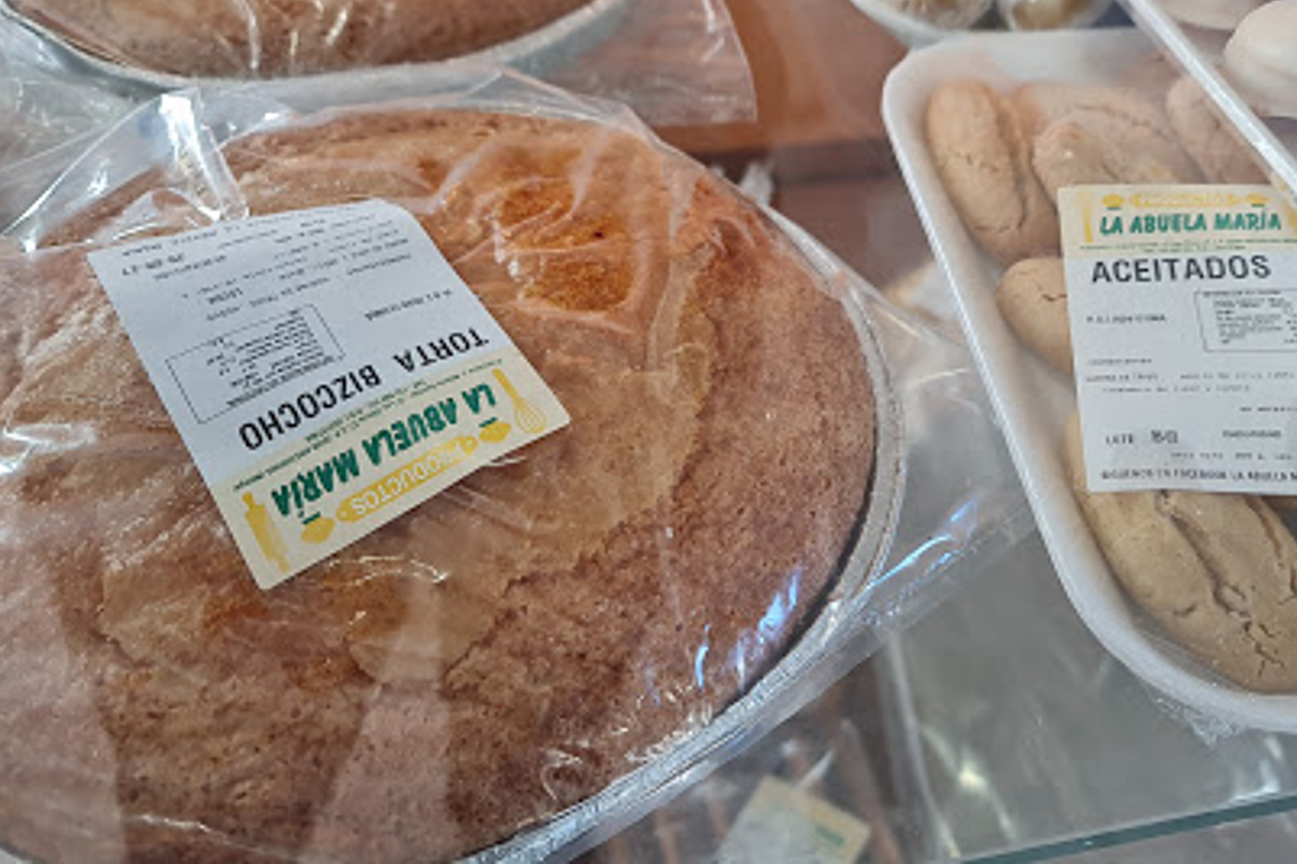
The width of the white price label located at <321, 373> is 75 millimetres.
